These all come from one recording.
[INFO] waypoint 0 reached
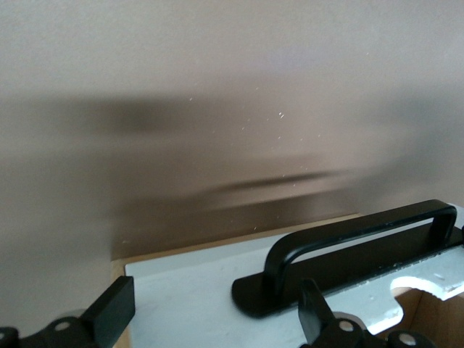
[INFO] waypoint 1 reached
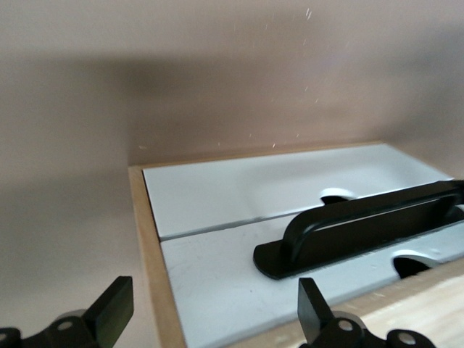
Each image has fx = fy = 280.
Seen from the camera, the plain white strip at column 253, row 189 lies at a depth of 27.5 centimetres.
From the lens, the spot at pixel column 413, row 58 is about 35.1 centimetres away.
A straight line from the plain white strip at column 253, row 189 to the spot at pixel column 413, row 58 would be 27.3 centimetres long.
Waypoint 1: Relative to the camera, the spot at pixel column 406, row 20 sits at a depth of 31.5 centimetres.
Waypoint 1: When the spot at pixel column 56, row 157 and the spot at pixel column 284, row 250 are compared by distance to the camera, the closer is the spot at pixel column 284, row 250.
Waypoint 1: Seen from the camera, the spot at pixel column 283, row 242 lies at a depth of 20.3 centimetres.
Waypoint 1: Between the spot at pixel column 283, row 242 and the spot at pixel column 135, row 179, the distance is 15.2 centimetres.
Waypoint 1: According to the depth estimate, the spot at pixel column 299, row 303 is 14.6 centimetres from the camera.
